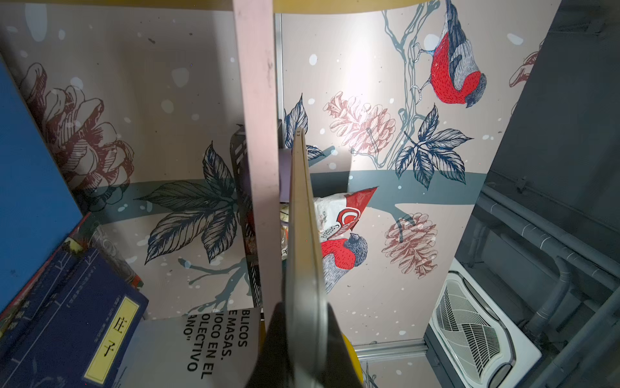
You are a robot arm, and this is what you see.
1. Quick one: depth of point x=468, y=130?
49.5 cm
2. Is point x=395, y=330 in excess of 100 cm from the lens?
No
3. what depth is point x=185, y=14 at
36.6 cm
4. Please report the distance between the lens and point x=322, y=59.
41.0 cm
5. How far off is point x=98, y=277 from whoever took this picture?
28.8 cm
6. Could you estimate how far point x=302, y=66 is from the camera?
41.4 cm
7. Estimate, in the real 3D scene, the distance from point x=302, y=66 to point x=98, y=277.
44.2 cm
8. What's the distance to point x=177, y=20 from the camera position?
36.8 cm
